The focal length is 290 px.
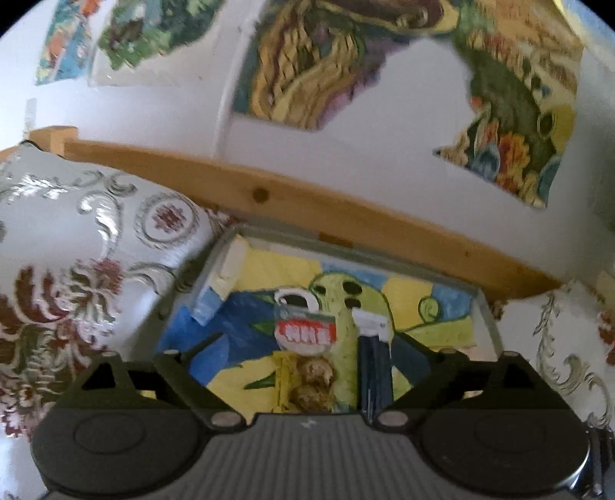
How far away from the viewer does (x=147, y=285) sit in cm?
23.3

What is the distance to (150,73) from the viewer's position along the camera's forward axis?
319mm

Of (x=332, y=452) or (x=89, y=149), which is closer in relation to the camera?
(x=332, y=452)

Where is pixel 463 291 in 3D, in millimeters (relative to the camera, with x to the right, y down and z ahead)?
(219, 35, 365)

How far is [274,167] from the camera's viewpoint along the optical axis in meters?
0.389

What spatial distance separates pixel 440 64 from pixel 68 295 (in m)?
0.515

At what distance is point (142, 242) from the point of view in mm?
243

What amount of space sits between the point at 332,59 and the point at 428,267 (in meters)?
0.314

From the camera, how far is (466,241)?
1.134ft

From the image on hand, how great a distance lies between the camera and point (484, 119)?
32.0cm

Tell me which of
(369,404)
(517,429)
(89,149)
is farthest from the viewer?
(89,149)

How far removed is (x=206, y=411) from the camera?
0.200 feet

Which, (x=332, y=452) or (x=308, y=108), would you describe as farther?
(x=308, y=108)

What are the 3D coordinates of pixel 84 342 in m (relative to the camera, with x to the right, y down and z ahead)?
(-0.192, 0.064, 0.179)

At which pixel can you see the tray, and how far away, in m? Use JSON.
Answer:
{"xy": [488, 308], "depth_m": 0.332}

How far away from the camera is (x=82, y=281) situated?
196 mm

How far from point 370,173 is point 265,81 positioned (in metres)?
0.200

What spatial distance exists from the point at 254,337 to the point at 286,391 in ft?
0.216
